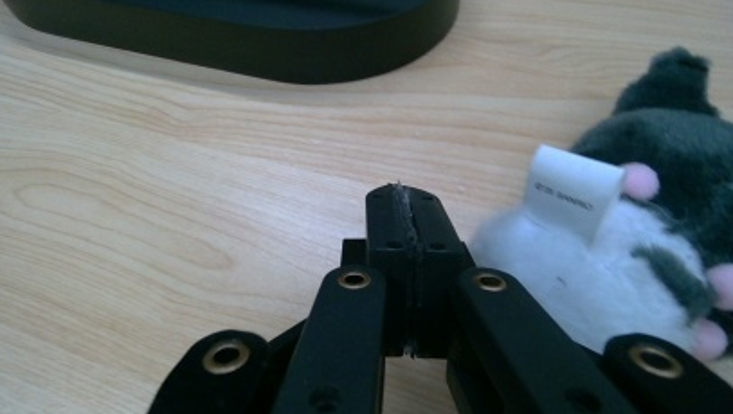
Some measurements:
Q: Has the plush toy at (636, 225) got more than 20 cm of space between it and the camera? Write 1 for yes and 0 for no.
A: 0
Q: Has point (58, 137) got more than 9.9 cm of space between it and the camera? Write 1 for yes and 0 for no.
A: 1
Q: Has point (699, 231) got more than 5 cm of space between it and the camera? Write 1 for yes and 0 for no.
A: 1
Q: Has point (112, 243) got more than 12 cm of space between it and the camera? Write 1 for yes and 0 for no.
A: 1
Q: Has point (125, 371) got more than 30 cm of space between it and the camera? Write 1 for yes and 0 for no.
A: 0
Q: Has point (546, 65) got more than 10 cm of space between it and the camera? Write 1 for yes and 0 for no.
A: 1
